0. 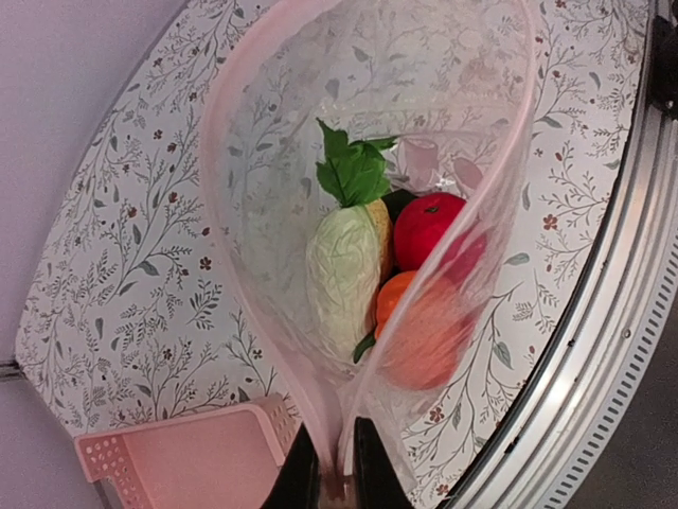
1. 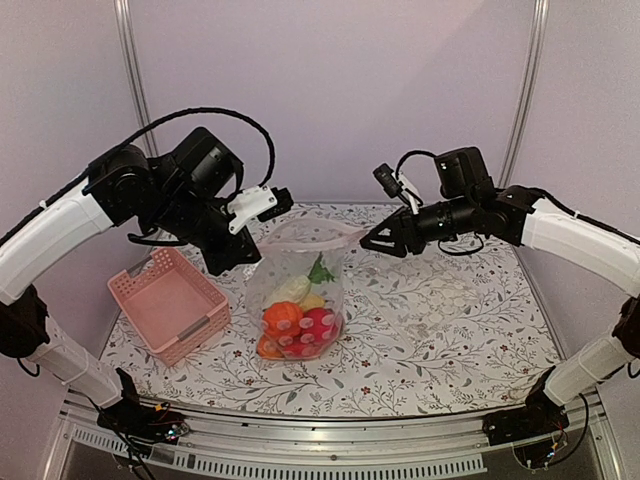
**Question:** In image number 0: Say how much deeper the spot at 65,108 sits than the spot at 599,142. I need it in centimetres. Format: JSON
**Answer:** {"answer_cm": 9.5}

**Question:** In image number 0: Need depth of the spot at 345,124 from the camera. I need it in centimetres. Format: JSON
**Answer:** {"answer_cm": 40.3}

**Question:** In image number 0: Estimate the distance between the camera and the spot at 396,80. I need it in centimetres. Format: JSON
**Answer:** {"answer_cm": 40.1}

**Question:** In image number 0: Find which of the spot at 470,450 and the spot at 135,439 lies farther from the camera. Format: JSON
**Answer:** {"answer": "spot at 135,439"}

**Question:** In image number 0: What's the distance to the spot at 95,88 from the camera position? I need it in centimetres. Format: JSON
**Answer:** {"answer_cm": 46.7}

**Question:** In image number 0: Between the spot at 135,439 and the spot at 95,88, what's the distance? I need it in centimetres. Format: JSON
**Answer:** {"answer_cm": 54.8}

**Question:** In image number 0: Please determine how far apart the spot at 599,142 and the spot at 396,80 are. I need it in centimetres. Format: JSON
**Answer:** {"answer_cm": 26.0}

